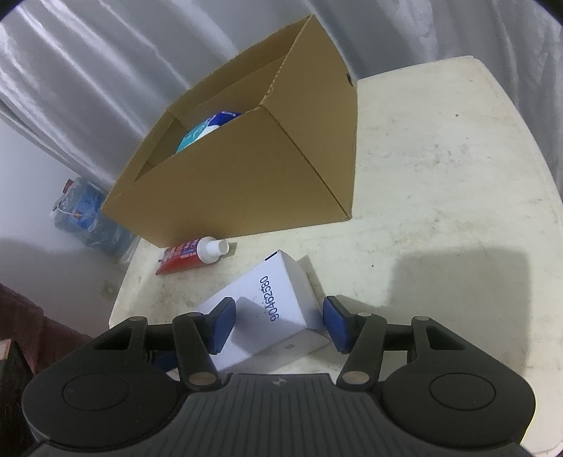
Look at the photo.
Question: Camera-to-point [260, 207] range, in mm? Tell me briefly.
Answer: I'd estimate 205 millimetres.

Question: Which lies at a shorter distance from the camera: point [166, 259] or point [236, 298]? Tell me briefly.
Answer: I'd say point [236, 298].

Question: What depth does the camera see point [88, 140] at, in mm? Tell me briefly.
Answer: Close to 601 millimetres.

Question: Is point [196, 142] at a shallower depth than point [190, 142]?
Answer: yes

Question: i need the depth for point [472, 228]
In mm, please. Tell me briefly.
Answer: Roughly 131 millimetres from the viewpoint.

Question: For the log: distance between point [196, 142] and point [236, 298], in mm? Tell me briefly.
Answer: Around 100 millimetres, point to point.

